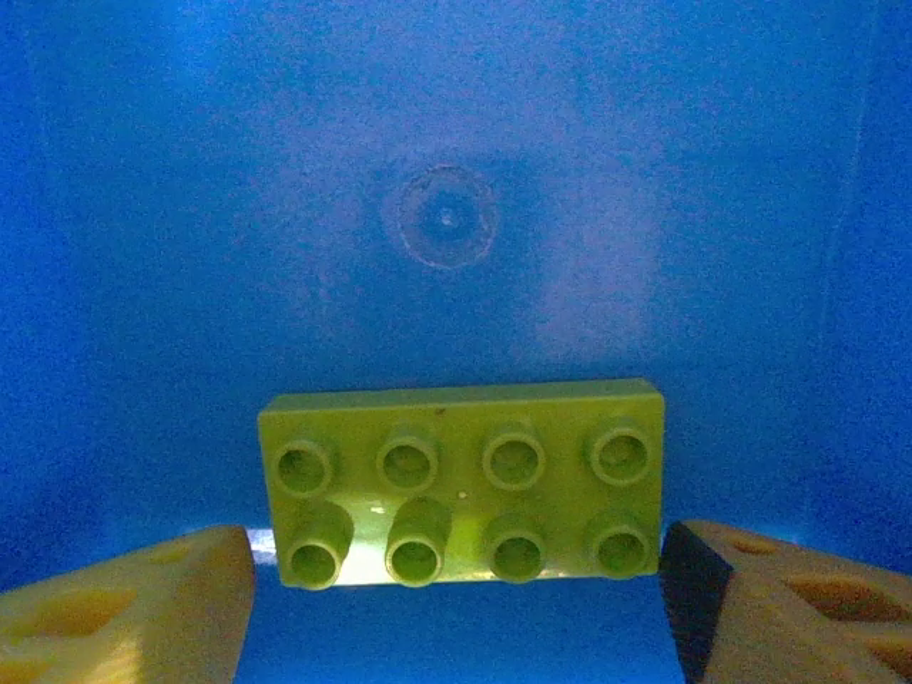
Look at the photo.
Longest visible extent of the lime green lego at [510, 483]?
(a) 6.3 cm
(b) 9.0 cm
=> (a)
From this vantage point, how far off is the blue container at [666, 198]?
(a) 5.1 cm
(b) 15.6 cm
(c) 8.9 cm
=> (c)
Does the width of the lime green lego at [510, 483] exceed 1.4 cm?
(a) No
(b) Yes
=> (b)
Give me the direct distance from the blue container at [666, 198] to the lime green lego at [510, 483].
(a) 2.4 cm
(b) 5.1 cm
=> (b)
